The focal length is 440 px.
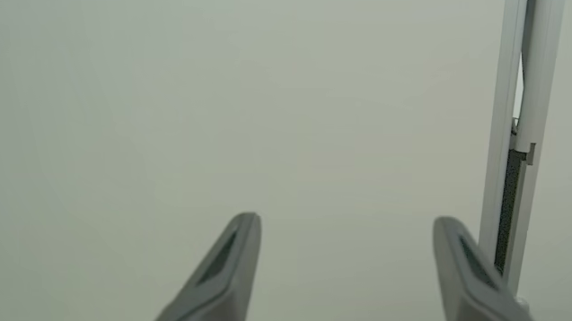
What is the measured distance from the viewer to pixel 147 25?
2.197 feet

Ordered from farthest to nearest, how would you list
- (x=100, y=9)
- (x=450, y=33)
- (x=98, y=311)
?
1. (x=98, y=311)
2. (x=100, y=9)
3. (x=450, y=33)

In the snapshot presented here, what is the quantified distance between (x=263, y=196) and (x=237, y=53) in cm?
21.4

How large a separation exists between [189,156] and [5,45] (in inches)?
11.93

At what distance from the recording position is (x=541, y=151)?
24.15 inches

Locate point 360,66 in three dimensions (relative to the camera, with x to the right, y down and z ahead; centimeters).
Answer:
(10.6, -13.3, 63.3)

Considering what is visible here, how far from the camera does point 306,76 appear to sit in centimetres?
64.8

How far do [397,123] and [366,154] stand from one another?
6.5cm

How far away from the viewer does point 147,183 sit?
0.724 metres

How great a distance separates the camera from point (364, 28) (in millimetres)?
621

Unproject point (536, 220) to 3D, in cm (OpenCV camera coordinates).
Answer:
(39.1, 9.1, 63.8)

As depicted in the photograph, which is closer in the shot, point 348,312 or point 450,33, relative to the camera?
point 450,33

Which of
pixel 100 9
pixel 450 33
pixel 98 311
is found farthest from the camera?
pixel 98 311

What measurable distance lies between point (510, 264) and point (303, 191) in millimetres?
357

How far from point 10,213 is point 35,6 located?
1.082 ft

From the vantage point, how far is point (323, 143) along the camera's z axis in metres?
0.666

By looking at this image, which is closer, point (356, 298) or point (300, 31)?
point (300, 31)

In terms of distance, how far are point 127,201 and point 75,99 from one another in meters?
0.167

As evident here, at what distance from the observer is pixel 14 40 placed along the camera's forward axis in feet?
2.316

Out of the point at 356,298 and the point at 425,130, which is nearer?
the point at 425,130

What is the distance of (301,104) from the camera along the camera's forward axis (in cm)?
65.8

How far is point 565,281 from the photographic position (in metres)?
0.652

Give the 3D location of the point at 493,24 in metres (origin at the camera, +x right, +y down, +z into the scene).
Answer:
(0.284, -0.189, 0.591)
